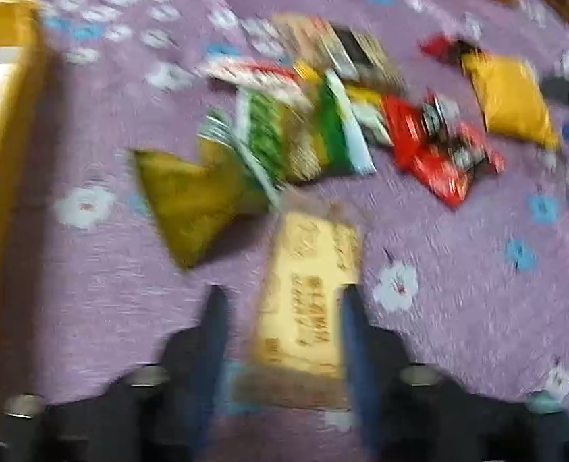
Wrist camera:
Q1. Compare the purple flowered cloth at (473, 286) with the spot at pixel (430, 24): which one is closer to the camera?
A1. the purple flowered cloth at (473, 286)

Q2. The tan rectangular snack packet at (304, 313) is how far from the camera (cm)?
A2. 15.6 cm

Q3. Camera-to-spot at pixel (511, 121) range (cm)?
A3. 25.1 cm

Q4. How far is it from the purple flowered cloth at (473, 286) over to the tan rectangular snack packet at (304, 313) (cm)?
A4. 8.9 cm

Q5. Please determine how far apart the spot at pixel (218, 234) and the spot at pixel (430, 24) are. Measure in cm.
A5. 29.3 cm

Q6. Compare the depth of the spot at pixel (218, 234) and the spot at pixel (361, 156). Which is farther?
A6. the spot at pixel (361, 156)

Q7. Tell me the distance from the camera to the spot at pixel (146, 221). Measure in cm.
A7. 16.9 cm

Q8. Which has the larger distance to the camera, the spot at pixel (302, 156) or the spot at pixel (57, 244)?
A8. the spot at pixel (302, 156)

